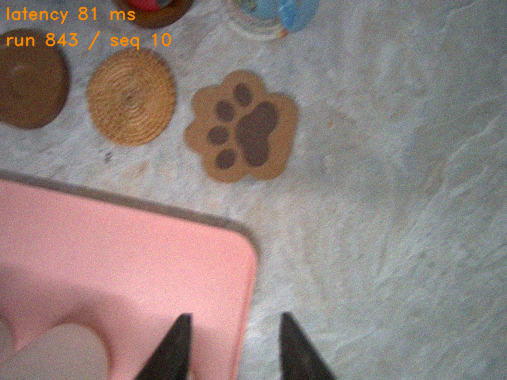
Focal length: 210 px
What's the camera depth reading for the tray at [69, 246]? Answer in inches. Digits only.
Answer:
9.1
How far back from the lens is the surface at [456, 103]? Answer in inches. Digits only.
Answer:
10.2
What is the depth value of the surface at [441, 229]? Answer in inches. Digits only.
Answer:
9.9
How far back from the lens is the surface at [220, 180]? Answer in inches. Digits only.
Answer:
9.5
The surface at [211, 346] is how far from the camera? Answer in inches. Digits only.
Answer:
9.1
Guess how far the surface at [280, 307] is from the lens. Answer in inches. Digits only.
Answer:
9.4
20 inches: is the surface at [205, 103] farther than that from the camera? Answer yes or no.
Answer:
No.
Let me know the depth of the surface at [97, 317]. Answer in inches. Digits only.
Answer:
9.0
